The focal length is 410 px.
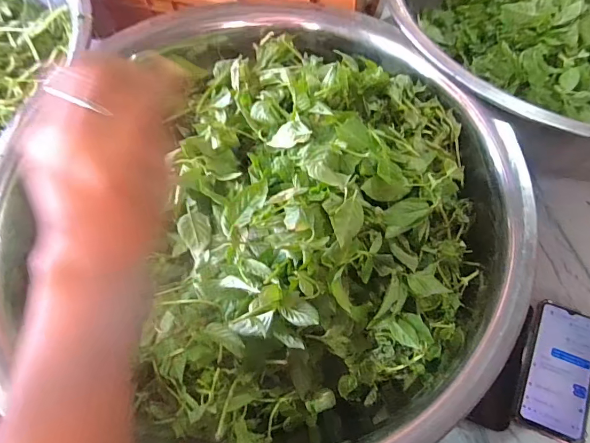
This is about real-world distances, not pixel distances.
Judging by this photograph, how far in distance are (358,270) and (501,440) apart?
28.7 centimetres

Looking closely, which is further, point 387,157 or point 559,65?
point 559,65

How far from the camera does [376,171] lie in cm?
40.5

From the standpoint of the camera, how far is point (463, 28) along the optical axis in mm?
677

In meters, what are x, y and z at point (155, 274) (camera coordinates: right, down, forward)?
(-0.142, 0.057, 0.437)

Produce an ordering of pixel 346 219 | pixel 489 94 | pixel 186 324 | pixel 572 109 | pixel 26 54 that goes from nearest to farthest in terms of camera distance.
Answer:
pixel 346 219
pixel 186 324
pixel 489 94
pixel 572 109
pixel 26 54

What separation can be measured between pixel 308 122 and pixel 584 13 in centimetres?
48.0

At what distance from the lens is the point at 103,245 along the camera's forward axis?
0.23m

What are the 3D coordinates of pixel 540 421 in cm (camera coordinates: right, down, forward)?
(28.6, 23.4, 42.8)

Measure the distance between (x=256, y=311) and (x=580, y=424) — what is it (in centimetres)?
40.2

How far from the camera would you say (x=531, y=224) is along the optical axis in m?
0.39

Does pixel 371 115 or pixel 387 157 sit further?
pixel 371 115

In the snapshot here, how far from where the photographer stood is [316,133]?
44.2 cm

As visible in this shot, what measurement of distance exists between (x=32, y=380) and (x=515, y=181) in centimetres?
44.9

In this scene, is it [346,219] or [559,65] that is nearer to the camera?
[346,219]

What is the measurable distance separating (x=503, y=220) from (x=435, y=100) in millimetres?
171

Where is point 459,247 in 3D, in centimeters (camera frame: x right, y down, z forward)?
(18.1, 2.8, 42.9)

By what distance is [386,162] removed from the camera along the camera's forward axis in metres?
0.41

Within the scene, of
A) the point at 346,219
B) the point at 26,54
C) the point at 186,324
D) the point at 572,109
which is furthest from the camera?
the point at 26,54

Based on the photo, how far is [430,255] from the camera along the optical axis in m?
0.43

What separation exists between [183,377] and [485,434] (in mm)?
347

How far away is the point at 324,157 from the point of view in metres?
0.41

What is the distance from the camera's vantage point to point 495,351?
344 millimetres
